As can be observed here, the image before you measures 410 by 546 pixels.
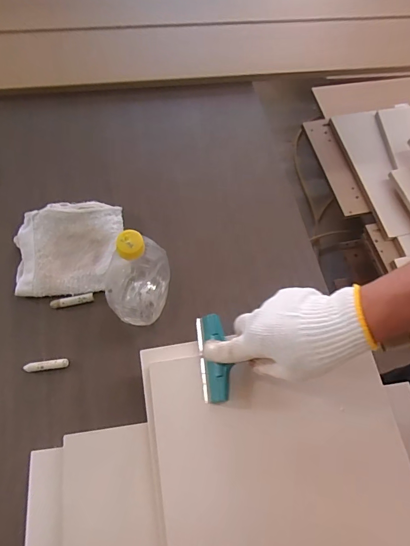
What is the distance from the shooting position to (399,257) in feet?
3.092

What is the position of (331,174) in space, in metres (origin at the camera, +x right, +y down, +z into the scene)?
(0.357, -0.280, 1.063)

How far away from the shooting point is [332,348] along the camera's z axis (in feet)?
1.103

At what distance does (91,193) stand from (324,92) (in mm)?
1174

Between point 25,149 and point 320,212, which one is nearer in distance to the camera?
point 25,149

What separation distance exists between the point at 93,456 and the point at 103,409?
0.066m

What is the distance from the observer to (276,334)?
0.355 m

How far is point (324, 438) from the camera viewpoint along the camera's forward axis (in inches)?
16.64

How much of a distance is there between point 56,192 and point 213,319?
36.7 centimetres

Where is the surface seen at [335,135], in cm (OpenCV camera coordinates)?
(38.7, -40.8, 111.5)

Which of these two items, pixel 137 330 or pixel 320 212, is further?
pixel 320 212

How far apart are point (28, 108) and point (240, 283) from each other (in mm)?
516

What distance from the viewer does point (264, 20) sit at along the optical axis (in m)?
0.849

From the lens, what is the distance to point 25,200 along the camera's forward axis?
2.081 ft

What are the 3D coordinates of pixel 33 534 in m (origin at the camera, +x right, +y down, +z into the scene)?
(-0.200, 0.304, 0.437)

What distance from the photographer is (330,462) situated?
417mm

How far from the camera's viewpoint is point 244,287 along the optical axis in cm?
61.7

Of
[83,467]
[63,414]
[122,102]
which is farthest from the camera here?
[122,102]

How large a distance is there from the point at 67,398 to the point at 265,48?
89.3 centimetres

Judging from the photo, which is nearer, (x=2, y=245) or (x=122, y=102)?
(x=2, y=245)

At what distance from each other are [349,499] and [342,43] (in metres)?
1.039

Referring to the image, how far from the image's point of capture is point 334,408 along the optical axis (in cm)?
43.5

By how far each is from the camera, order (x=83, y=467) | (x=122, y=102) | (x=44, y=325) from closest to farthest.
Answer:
(x=83, y=467) < (x=44, y=325) < (x=122, y=102)
